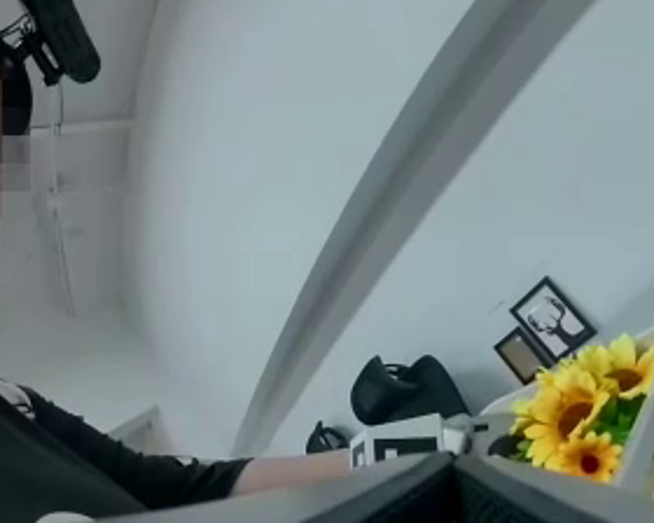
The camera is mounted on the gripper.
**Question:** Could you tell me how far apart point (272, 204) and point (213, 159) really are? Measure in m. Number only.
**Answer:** 0.38

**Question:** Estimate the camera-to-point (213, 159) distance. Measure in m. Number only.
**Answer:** 1.41

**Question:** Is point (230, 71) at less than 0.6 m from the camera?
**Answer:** no

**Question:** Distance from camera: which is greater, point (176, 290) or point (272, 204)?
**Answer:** point (176, 290)

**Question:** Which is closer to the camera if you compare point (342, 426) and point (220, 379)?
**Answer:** point (342, 426)

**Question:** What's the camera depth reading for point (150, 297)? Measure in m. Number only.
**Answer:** 2.34

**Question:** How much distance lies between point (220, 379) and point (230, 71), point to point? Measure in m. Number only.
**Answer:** 1.45

